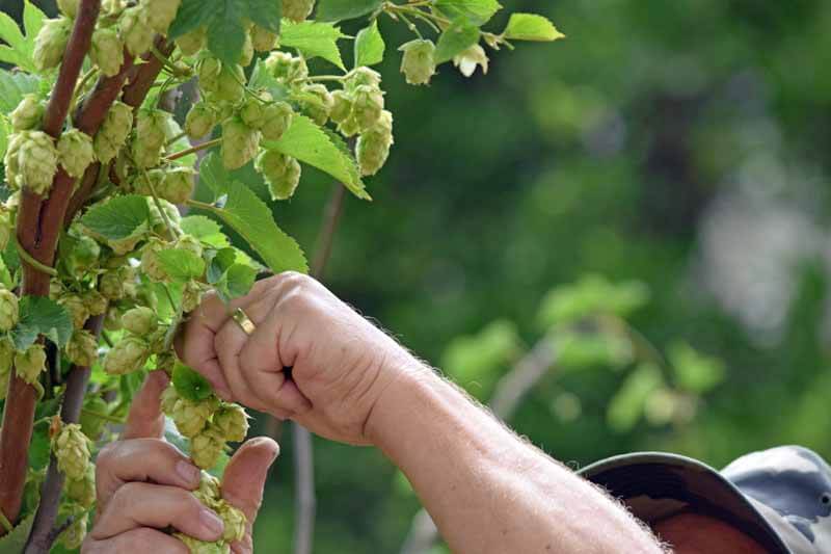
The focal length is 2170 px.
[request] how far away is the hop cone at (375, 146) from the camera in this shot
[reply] 1.093 m
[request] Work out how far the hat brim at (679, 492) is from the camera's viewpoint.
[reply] 1.463 m
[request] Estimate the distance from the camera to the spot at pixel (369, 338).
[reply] 1.139 m
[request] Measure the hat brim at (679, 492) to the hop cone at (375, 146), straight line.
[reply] 0.470 m
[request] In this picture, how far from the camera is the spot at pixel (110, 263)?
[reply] 1.096 m
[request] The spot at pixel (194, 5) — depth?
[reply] 0.971 m
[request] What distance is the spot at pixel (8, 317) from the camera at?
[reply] 1.049 m
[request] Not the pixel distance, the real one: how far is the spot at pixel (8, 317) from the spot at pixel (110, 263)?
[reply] 0.069 m
